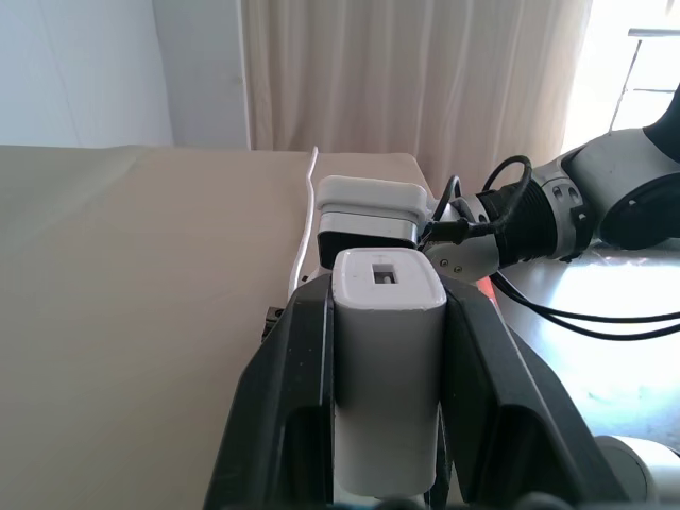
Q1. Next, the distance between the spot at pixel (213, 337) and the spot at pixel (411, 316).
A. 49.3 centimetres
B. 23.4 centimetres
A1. B

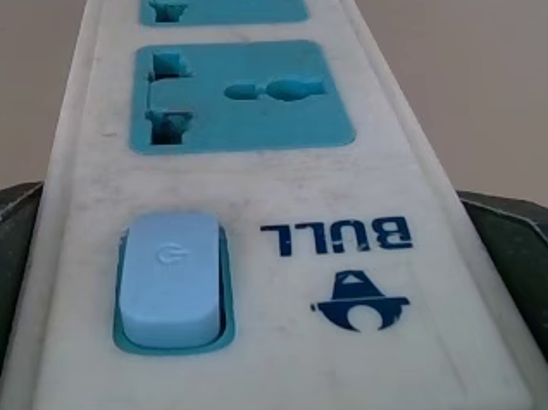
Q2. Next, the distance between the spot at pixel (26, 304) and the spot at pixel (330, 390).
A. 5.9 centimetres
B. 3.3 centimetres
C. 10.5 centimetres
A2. B

